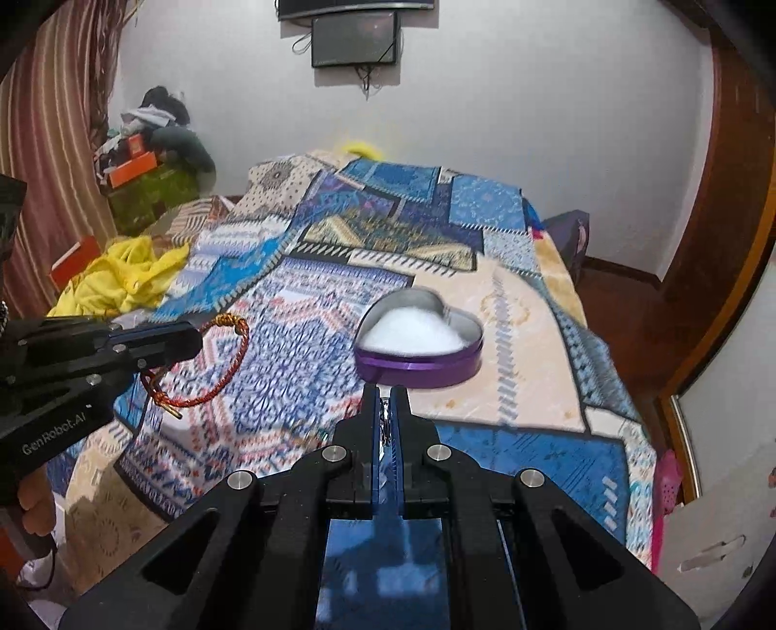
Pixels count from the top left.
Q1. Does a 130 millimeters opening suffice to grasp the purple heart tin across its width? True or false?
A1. True

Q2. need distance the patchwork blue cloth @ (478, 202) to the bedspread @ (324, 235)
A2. The 3D distance between the patchwork blue cloth @ (478, 202) and the bedspread @ (324, 235) comes to 464 millimeters.

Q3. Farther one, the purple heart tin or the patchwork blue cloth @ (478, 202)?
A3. Of the pair the purple heart tin and the patchwork blue cloth @ (478, 202), the one farther out is the patchwork blue cloth.

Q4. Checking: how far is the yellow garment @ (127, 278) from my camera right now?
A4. The distance between the lens and the yellow garment @ (127, 278) is 483 millimeters.

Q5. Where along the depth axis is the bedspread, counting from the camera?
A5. The distance from the camera to the bedspread comes out to 399 millimeters.

